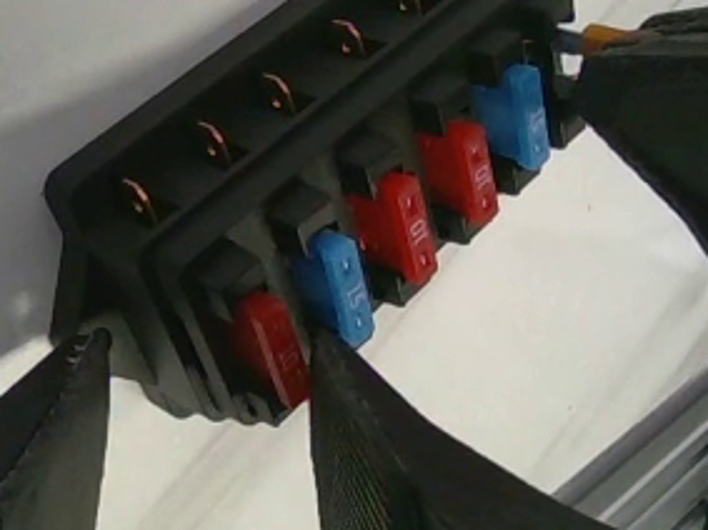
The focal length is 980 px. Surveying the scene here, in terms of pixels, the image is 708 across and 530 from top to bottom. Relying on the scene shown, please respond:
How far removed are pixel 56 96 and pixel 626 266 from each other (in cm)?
20.3

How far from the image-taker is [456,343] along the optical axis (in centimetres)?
24.2

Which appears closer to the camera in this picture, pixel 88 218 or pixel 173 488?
pixel 88 218

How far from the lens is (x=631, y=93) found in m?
0.150

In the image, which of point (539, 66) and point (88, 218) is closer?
point (88, 218)

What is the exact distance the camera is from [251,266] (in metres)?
0.131

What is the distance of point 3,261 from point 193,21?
0.158 ft

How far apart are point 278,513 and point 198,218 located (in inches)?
3.83

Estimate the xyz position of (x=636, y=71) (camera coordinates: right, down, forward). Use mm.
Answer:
(41, -28, 149)

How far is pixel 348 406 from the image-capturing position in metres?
0.114

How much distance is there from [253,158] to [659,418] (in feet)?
0.843

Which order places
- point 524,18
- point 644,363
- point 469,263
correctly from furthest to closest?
1. point 644,363
2. point 469,263
3. point 524,18

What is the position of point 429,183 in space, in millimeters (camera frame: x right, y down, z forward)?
(12, -13, 163)

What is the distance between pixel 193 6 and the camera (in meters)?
0.151

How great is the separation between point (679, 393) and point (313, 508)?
190 millimetres

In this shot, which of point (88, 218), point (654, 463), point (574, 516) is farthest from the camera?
point (654, 463)

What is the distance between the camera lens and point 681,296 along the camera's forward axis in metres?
0.337

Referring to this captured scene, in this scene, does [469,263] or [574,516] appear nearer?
[574,516]

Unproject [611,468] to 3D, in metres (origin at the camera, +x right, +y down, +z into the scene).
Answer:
(0.084, 0.068, 0.344)

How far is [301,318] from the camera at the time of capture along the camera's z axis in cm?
14.6

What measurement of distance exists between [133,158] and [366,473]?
68 mm

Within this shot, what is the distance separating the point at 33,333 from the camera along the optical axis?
149mm

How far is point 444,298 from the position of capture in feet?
0.761
